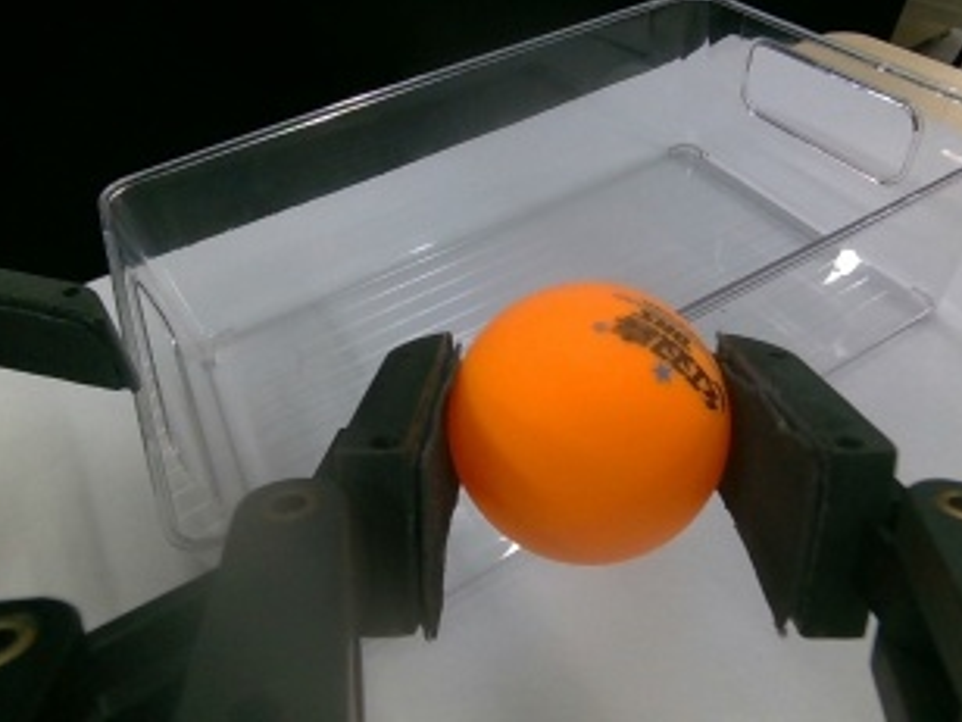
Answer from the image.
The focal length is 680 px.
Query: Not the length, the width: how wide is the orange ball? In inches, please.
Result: around 1.4 in
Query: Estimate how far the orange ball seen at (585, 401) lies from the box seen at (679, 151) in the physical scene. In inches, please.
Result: around 11.5 in
